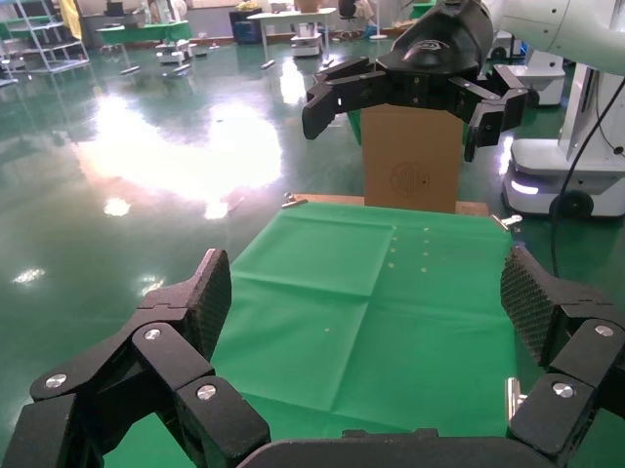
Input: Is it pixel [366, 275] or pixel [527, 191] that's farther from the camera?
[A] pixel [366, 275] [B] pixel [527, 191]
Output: B
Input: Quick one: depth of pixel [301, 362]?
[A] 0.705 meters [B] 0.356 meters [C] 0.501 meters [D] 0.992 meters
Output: A
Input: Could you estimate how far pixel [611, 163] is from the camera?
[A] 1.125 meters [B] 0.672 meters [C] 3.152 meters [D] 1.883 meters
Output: D
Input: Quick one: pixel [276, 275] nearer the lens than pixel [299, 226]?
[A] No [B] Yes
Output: B
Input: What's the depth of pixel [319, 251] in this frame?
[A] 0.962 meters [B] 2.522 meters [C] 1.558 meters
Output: A
